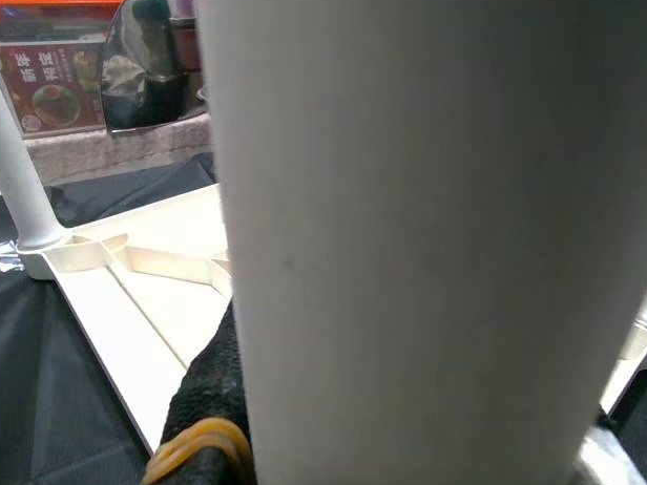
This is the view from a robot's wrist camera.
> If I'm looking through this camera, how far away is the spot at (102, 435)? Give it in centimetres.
Roughly 30.1 centimetres.
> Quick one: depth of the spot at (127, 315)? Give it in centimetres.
Roughly 35.8 centimetres.
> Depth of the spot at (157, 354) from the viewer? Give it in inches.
Roughly 12.5 inches.
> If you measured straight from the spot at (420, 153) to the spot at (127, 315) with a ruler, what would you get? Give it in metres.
Roughly 0.367 metres.
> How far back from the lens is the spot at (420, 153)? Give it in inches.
Roughly 1.7 inches.
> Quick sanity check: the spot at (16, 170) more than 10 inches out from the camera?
Yes.
